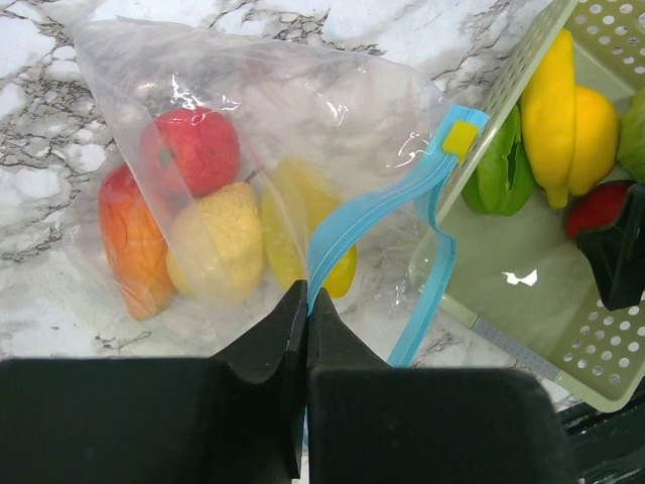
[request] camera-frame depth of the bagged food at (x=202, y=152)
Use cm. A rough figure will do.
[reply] around 28 centimeters
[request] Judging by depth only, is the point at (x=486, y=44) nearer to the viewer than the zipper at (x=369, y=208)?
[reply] no
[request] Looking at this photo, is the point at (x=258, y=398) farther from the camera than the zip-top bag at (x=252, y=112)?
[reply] no
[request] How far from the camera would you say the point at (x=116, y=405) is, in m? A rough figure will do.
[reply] around 0.03 meters
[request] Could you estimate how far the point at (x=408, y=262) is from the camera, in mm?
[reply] around 354 millimeters
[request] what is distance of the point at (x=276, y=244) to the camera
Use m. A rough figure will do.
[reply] around 0.28 meters
